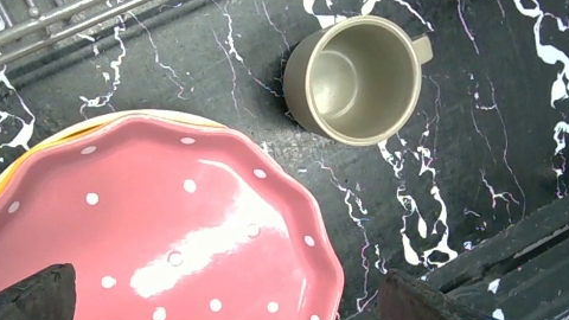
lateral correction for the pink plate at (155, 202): left 0.036 meters
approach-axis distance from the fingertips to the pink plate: 0.089 meters
